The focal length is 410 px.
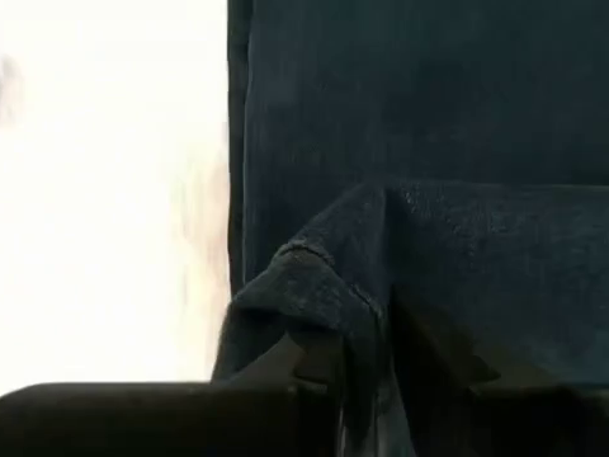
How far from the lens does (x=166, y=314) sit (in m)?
0.195

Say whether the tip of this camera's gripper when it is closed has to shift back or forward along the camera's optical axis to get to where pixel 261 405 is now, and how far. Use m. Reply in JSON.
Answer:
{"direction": "back", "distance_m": 0.073}

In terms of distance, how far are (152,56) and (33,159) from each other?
2.81 inches

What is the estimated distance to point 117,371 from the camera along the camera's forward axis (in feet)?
0.655

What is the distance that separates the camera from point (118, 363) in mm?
199

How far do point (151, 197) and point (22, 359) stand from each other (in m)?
0.101

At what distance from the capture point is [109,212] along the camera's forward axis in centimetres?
19.2

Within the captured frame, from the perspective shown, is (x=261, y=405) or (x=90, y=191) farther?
(x=90, y=191)

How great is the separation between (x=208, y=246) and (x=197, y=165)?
0.037m

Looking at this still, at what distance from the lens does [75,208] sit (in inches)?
7.60

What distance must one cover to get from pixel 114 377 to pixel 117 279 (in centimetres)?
4.7

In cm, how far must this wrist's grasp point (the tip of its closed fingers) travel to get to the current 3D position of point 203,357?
11.6

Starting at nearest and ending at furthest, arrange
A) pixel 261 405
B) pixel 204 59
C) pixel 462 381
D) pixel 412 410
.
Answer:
pixel 261 405
pixel 462 381
pixel 412 410
pixel 204 59

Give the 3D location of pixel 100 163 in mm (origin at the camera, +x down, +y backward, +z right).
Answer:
(-29, -190, -91)

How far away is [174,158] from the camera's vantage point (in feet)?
0.615

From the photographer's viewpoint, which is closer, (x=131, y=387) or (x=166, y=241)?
(x=131, y=387)

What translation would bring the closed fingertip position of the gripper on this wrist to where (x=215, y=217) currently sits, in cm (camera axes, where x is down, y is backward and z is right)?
(-2.4, -8.1, -5.8)

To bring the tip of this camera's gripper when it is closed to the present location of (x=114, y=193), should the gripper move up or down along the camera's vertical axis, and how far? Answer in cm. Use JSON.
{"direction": "up", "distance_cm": 3.5}

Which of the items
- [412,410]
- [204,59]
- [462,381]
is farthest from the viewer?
[204,59]

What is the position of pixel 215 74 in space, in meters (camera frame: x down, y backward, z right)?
(-0.068, -0.183, -0.039)

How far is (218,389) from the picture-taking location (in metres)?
0.036

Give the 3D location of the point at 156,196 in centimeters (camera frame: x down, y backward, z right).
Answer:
(-1.5, -19.0, -6.6)

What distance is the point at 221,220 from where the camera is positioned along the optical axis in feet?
0.618

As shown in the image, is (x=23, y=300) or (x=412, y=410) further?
(x=23, y=300)

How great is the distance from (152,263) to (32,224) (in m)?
0.058

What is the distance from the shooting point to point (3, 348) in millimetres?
202

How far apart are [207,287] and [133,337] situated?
43 millimetres
